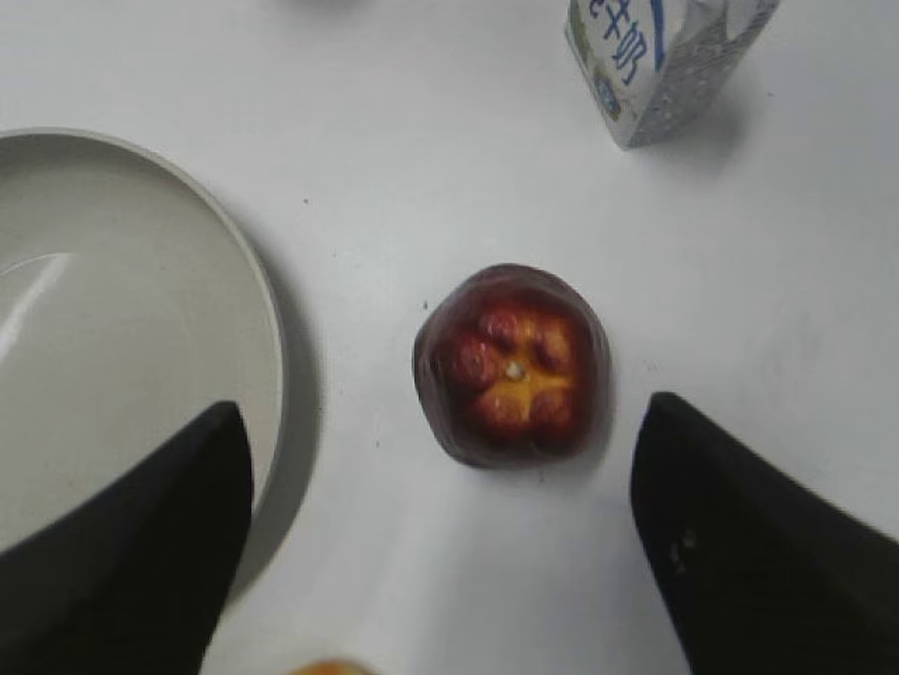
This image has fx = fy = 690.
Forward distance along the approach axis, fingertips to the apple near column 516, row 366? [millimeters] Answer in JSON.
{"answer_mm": 70}
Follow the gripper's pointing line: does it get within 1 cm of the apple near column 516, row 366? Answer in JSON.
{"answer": false}
